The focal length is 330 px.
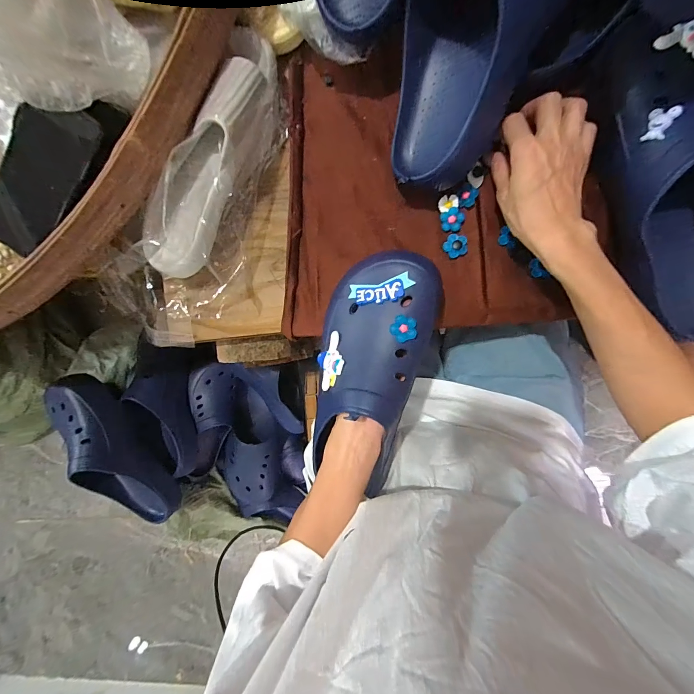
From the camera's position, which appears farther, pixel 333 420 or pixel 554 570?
pixel 333 420

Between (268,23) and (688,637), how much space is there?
0.604 m

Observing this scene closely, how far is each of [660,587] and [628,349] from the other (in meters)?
0.179

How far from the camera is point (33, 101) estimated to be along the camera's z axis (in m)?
0.289

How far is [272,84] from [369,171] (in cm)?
13.5

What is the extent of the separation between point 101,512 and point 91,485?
0.958 meters

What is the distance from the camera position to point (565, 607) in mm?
208

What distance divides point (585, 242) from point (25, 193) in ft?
1.863

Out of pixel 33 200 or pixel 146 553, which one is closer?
pixel 33 200

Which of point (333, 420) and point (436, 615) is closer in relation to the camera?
point (436, 615)

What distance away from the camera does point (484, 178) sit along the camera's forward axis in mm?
363

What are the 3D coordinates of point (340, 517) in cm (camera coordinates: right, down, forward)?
(-0.6, 17.0, 33.3)

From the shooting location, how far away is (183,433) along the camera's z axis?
0.657m

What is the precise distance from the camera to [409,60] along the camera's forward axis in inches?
12.49

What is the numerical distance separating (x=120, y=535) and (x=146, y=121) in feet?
5.291

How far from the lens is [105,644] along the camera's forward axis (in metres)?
1.408

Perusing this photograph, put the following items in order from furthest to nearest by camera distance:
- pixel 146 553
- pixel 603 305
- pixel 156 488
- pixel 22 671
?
pixel 22 671
pixel 146 553
pixel 156 488
pixel 603 305

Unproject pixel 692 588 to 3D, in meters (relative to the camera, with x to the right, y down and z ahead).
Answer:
(0.221, 0.154, 0.213)

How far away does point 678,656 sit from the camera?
0.183m

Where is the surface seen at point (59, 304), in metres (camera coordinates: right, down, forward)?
(-0.901, -0.135, 1.045)

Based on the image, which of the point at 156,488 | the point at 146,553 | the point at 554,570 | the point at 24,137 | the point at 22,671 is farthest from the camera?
the point at 22,671

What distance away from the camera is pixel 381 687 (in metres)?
0.177

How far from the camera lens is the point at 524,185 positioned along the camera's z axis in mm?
304
